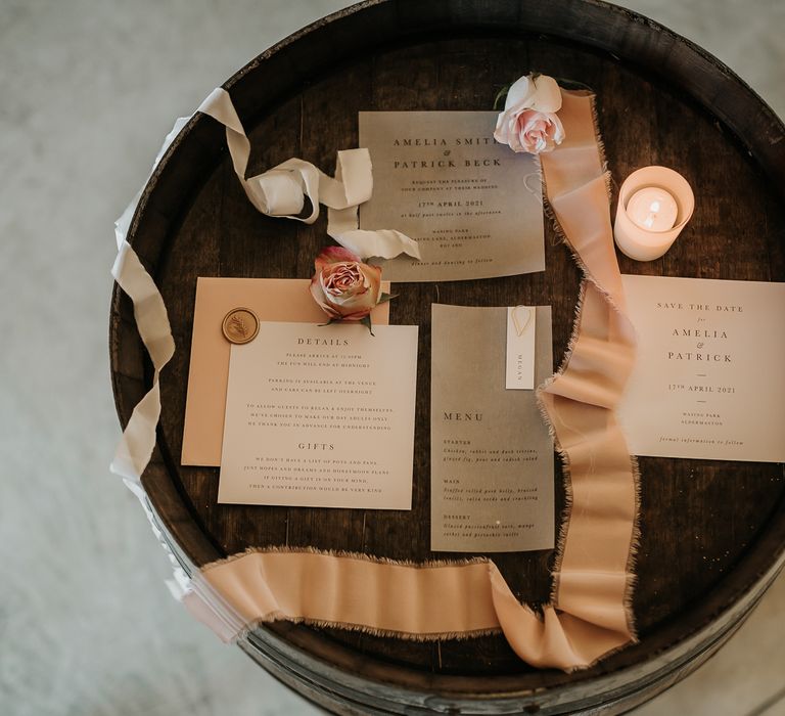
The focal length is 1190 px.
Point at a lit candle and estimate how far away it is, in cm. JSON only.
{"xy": [651, 212], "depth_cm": 93.1}
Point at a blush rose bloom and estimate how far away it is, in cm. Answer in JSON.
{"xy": [532, 116], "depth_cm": 93.6}
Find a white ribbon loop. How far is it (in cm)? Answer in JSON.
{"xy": [312, 185], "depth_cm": 94.8}
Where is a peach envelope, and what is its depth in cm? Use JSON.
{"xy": [218, 349], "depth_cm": 93.3}
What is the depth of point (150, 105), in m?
1.245
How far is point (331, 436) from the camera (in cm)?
91.9
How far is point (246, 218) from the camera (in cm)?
95.8
